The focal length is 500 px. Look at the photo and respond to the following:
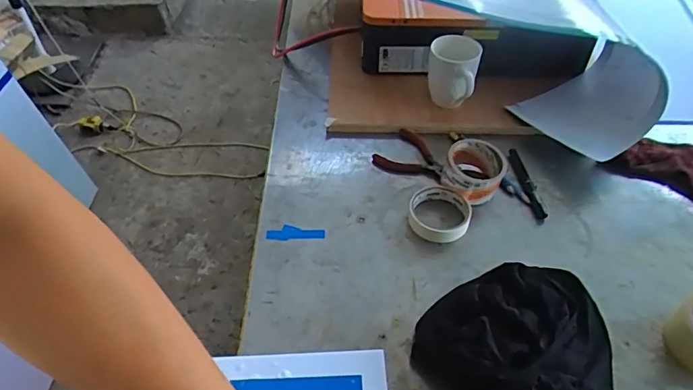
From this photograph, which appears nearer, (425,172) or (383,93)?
(425,172)

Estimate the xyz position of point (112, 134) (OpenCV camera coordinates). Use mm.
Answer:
(-904, -233, 1925)

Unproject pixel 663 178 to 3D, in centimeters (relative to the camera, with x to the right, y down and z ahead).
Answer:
(48.5, -2.5, 76.2)

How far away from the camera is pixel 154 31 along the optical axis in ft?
7.712

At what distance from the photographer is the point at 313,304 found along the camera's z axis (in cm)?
62.0

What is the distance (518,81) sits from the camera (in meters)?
0.913

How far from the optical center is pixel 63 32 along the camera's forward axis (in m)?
2.375

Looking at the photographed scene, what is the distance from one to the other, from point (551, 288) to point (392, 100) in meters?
0.442

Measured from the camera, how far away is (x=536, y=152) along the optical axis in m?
0.796

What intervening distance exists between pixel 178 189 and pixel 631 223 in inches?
57.71

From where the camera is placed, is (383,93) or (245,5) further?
(245,5)

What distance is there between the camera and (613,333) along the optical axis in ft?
1.945

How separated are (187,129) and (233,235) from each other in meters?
0.650

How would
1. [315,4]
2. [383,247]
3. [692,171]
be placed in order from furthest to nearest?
[315,4] > [692,171] > [383,247]

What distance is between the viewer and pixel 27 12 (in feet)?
6.367

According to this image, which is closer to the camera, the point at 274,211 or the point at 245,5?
the point at 274,211

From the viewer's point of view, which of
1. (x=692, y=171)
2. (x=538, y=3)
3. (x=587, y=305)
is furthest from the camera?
(x=538, y=3)

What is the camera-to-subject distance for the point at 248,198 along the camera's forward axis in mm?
1751

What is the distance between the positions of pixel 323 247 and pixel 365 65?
0.393 meters

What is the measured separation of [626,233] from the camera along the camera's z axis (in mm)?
702

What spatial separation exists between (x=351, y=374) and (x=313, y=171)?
0.340m

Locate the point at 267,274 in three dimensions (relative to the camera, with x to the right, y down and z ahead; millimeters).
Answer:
(-105, 105, 662)

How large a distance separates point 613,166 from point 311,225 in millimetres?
473
